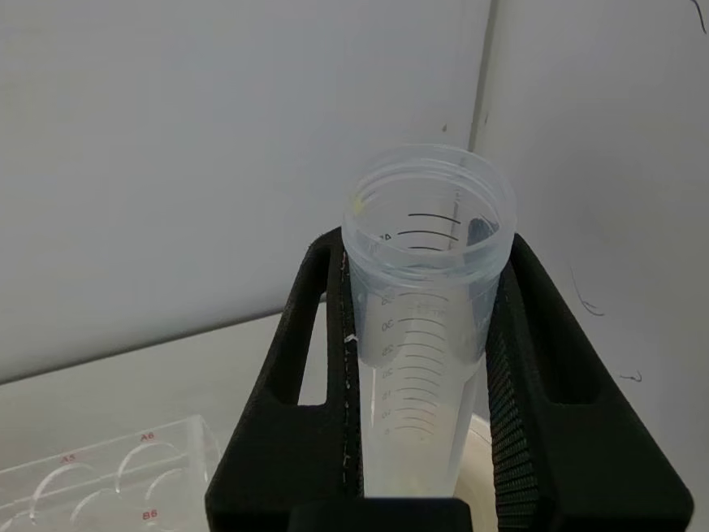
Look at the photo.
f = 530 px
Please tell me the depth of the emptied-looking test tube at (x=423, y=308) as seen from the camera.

That's 0.14 metres.

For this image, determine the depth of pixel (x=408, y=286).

Depth: 0.13 metres.

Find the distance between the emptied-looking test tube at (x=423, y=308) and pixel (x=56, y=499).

The distance is about 0.22 metres.

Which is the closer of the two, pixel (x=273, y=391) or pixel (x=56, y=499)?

pixel (x=273, y=391)

